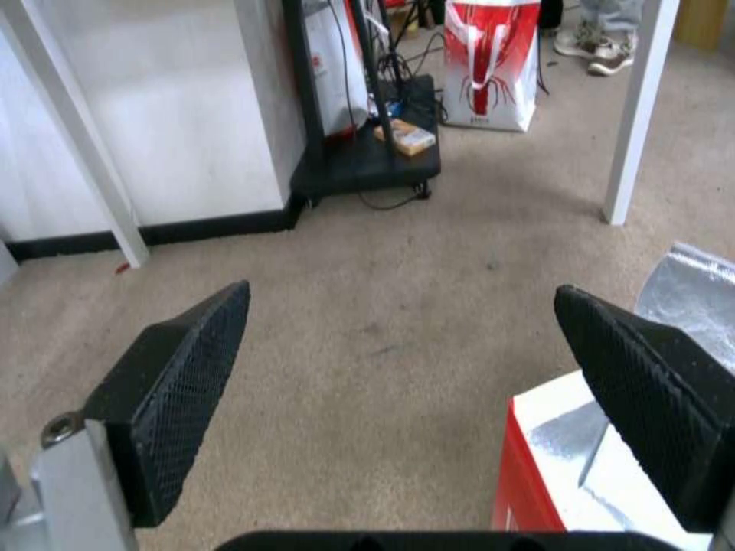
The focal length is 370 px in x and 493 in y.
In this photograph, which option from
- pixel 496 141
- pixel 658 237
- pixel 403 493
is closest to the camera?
pixel 403 493

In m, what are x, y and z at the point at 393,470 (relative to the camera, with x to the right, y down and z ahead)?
(0.035, 0.208, 0.532)

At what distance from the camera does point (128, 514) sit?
0.228 feet

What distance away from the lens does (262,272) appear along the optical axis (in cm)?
92.0

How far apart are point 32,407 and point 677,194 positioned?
1.464 metres

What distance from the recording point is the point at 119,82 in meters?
0.882

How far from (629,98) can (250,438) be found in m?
0.860

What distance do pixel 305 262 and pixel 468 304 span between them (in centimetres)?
40.3

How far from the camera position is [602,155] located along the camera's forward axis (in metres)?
1.045

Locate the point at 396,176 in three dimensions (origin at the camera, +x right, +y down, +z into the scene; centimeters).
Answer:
(7.5, -20.4, 100.1)

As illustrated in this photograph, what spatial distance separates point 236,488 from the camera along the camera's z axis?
0.552m

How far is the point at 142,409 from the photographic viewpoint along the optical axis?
0.068m

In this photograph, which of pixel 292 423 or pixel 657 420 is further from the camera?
pixel 292 423

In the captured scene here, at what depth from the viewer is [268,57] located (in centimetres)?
93.4

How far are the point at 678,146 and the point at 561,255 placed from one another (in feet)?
1.783

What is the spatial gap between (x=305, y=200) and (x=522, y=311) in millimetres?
665

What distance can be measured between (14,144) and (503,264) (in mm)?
1282

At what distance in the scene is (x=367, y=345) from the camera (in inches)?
27.97

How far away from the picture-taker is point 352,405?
0.624 m

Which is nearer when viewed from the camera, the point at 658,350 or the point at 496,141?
the point at 658,350

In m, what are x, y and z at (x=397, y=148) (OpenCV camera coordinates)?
(0.081, -0.275, 1.055)

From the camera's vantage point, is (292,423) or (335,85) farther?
(335,85)

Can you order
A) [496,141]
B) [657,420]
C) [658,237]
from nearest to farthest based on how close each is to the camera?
[657,420]
[658,237]
[496,141]
